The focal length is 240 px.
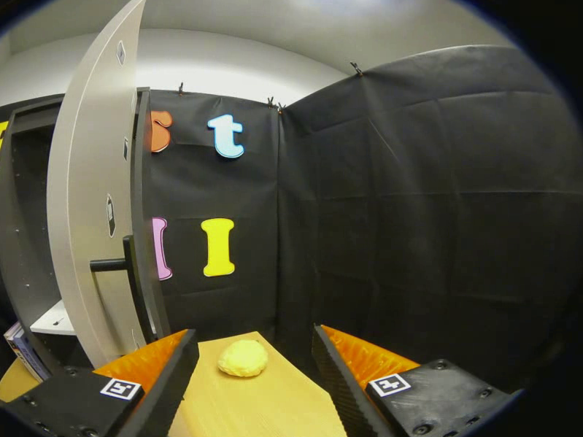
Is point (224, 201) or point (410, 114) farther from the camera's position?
point (224, 201)

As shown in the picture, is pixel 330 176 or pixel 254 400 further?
pixel 330 176

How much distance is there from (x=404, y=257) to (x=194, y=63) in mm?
1362

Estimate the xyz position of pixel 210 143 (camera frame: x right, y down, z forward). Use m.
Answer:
(-0.334, -0.370, 0.917)

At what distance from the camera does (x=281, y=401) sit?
46.9 cm

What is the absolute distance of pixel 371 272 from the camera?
2.536ft

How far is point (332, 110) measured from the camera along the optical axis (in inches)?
33.26

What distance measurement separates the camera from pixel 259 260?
1.128m

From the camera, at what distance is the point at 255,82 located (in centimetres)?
108.2

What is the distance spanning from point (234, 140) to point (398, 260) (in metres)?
0.853

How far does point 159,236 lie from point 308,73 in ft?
4.777

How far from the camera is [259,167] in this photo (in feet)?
3.502

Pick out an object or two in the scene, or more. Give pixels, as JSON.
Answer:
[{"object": "door", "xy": [93, 198]}]

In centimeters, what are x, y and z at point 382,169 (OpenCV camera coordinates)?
(30.4, -18.0, 72.1)

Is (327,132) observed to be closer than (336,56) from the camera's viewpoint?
Yes

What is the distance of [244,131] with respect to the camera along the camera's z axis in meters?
1.001

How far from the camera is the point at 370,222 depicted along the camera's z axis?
77.6cm

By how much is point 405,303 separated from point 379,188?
17.01 inches
